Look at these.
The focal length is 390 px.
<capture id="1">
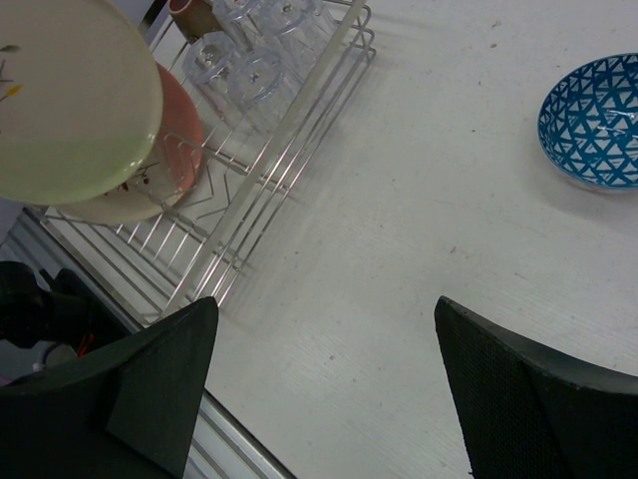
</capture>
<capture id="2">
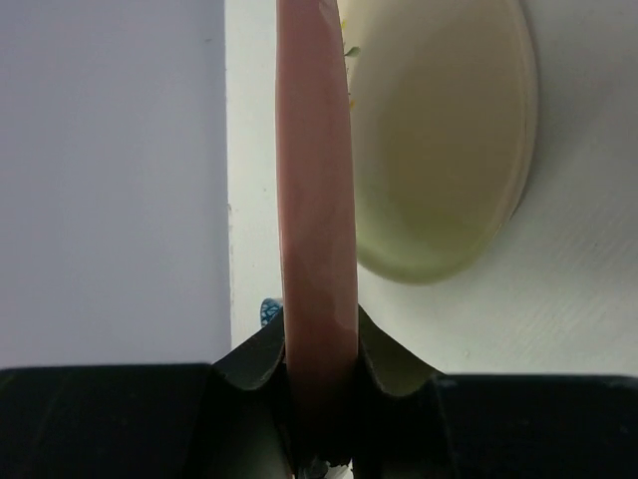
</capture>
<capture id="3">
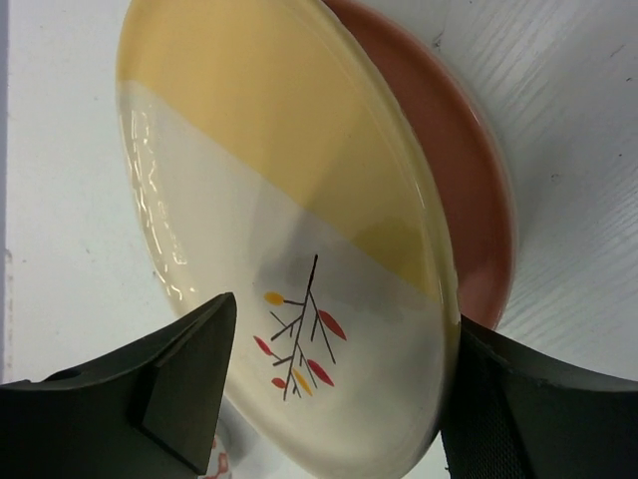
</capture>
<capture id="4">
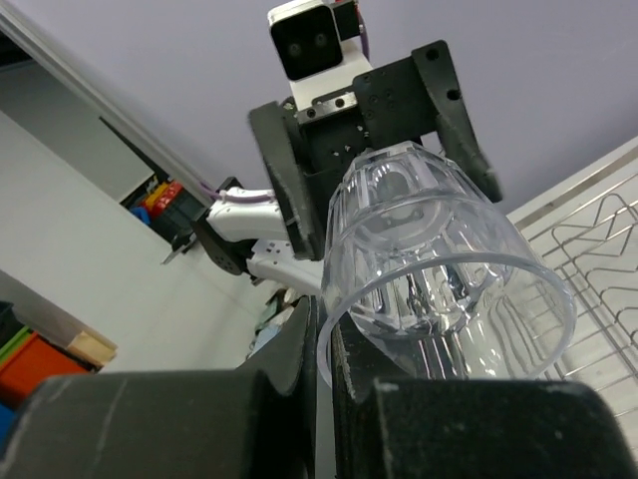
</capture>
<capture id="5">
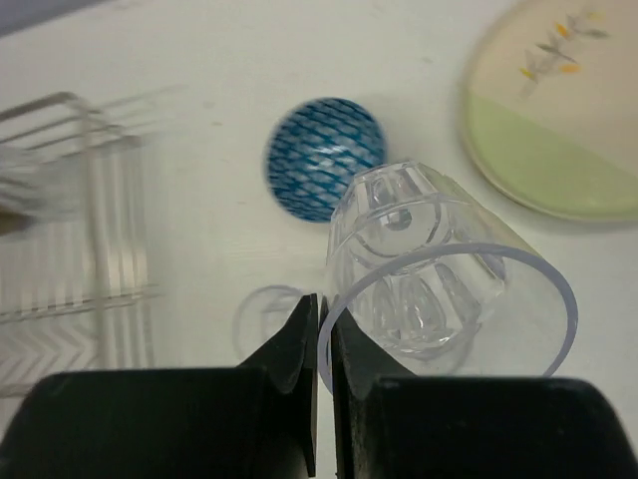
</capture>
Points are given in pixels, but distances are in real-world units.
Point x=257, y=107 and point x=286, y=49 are 0.07 m apart.
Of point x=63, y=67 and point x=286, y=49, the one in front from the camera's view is point x=286, y=49.
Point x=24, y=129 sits 0.56 m from the camera.
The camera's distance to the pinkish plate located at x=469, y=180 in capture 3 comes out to 0.15 m.
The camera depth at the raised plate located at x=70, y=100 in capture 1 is 0.39 m.
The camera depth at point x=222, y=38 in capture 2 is 0.45 m.
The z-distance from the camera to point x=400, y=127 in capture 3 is 0.11 m.
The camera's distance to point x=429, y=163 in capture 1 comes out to 0.41 m.
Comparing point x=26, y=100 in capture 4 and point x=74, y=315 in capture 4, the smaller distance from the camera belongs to point x=74, y=315 in capture 4.
